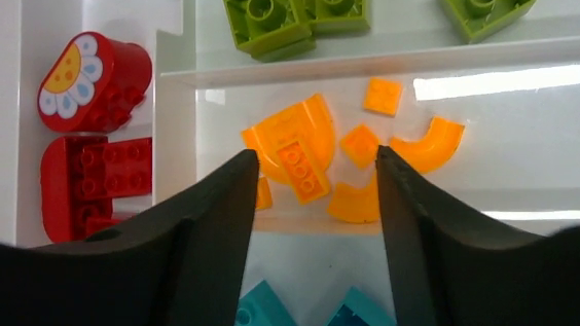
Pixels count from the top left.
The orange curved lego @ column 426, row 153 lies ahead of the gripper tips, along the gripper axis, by 2.6cm.
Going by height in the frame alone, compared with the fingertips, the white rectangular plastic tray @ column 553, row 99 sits higher.
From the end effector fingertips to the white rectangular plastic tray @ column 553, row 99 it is 11.9cm.
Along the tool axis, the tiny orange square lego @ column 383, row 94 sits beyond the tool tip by 5.3cm.
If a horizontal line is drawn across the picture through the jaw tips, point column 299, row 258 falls below it.
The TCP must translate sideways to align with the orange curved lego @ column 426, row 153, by 5.1cm to the right.
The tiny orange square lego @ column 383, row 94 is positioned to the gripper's right.
